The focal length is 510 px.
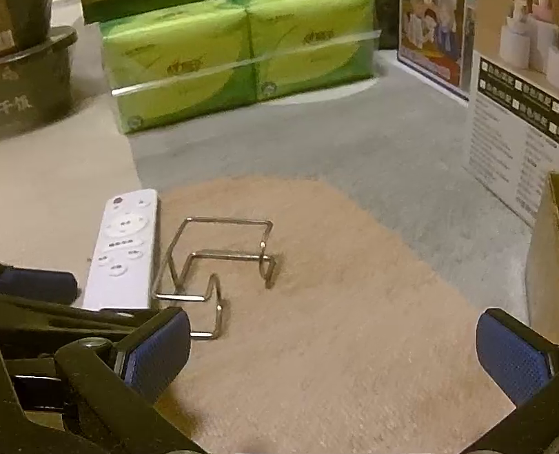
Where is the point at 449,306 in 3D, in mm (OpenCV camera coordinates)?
(89, 43, 261)

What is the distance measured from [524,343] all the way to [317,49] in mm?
420

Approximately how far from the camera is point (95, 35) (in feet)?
1.42

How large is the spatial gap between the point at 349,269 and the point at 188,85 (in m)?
0.25

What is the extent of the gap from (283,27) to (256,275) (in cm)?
25.8

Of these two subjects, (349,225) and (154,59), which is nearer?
(349,225)

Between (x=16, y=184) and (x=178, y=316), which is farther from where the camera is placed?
(x=16, y=184)

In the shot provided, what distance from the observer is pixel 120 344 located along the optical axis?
0.11 meters

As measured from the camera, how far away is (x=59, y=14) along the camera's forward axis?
514 mm

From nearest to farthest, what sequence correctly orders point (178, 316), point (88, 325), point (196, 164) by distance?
point (178, 316) < point (88, 325) < point (196, 164)

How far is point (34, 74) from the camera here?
465 millimetres

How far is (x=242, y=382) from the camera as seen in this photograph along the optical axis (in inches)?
9.36

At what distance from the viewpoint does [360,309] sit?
0.877ft

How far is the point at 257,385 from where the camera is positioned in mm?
235

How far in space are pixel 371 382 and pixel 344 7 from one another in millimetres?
362

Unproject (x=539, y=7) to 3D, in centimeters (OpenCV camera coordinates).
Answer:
(14.0, -11.9, 23.8)

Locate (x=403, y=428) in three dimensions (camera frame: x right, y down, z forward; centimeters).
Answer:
(5.2, 8.8, 20.7)

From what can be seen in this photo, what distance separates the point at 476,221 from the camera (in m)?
0.32

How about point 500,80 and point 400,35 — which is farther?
point 400,35

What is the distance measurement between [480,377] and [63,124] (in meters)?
0.46

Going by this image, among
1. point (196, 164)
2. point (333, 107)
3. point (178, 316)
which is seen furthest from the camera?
point (333, 107)

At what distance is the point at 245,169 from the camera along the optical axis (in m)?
0.39

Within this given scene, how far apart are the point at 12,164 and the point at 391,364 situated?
0.38 metres
